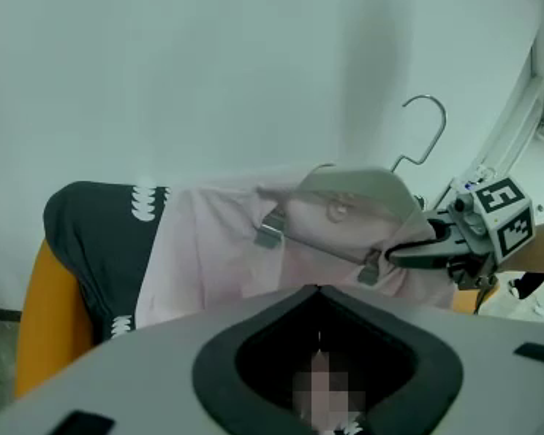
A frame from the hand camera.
The distance from the camera to pixel <174, 117> is forty centimetres.
Pixel <486, 81> appears at a camera distance of seventy centimetres.
Of pixel <462, 18> and pixel <424, 193>, the one sitting further away is pixel <424, 193>.
From the viewpoint, pixel <407, 145> is farther than pixel <171, 161> by approximately thirty centimetres.
In this image, the depth of pixel <364, 133> is roughly sixty-three centimetres.
